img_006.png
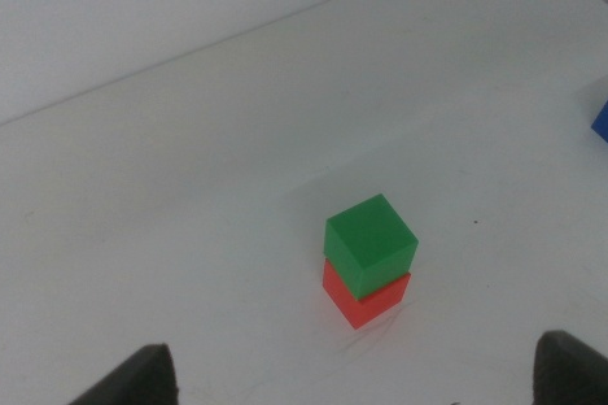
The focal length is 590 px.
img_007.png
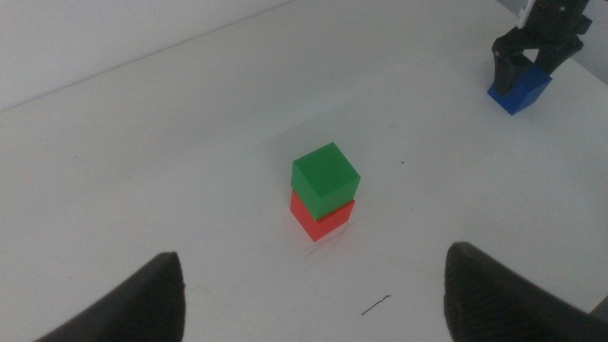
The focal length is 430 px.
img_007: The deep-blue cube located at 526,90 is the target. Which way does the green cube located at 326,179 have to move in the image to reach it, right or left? right
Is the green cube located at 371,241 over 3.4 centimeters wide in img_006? yes
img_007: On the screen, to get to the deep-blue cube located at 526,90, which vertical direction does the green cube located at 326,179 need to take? up
